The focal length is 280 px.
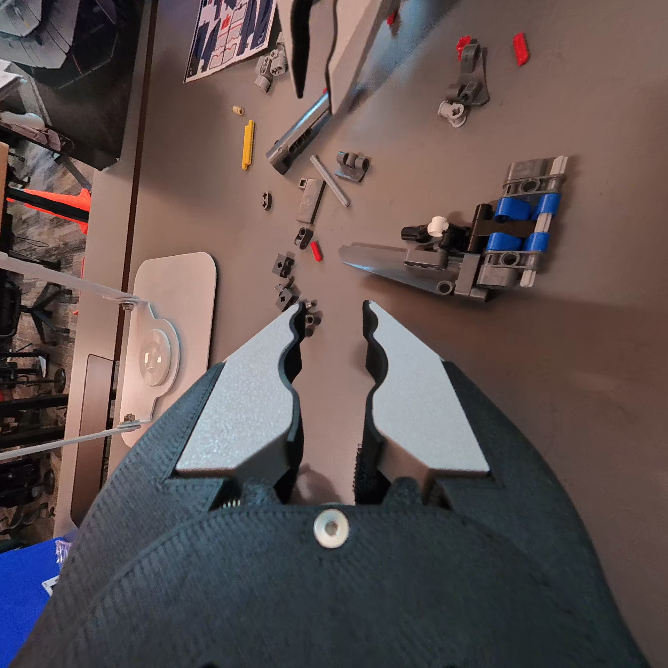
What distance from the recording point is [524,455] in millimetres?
65

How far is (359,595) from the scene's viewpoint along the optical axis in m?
0.04

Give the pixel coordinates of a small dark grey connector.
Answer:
(311, 320)

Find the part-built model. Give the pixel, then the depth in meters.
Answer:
[506,249], 0.128 meters

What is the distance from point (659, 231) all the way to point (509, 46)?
12.2 centimetres

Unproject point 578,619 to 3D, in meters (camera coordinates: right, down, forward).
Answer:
(0.035, 0.041, 0.040)

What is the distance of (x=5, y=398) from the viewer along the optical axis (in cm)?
314.6

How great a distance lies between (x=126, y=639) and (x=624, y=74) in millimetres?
237

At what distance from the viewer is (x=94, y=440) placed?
402 millimetres

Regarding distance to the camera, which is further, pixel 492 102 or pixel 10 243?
pixel 10 243

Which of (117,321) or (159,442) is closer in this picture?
(159,442)

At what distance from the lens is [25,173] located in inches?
155.13

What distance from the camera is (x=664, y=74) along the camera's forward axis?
0.12 metres

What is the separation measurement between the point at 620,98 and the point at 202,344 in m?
0.32

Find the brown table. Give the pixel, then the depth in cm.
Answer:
(539, 386), 13.3 cm

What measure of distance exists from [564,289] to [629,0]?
0.423 ft

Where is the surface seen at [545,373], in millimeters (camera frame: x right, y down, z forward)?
(100, 18, 132)

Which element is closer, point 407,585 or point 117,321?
point 407,585

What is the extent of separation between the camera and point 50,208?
1.45 metres

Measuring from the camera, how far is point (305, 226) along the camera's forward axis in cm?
21.7
